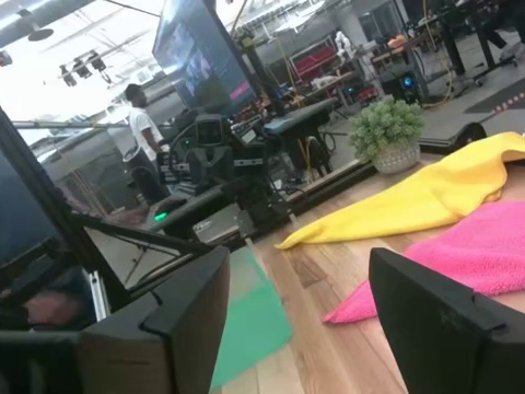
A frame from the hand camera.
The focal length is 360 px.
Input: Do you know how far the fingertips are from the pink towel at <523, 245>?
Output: 34.1 centimetres
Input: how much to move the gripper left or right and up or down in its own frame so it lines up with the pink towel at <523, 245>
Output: 24.3 centimetres to the right, then 10.9 centimetres down
